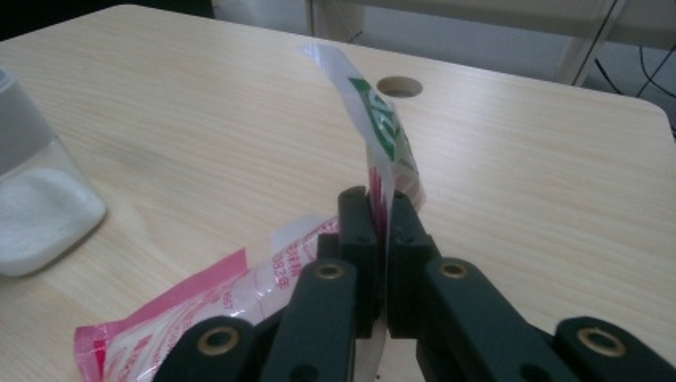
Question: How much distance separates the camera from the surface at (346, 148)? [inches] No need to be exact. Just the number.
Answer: 12

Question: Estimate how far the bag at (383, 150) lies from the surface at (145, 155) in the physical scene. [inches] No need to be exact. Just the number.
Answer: 11

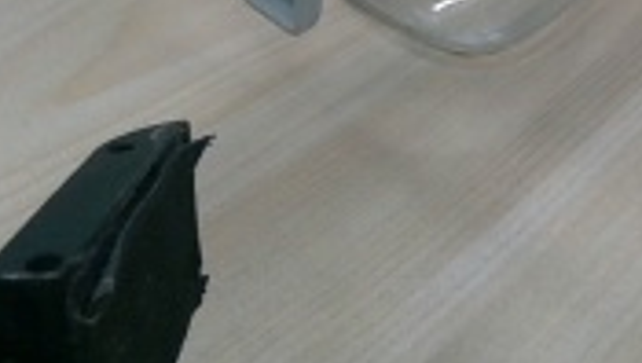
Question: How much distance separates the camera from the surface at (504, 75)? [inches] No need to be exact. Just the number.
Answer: 8

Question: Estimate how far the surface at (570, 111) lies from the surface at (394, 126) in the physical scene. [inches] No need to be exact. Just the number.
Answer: 2

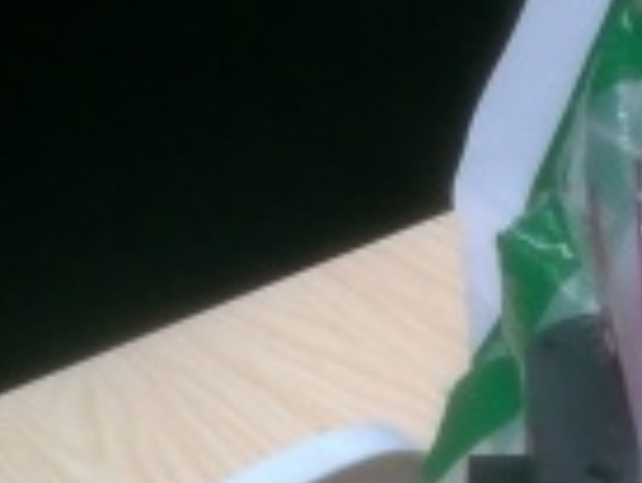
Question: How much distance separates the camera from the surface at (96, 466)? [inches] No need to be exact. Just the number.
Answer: 18

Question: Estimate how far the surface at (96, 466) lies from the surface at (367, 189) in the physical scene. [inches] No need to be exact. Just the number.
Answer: 23

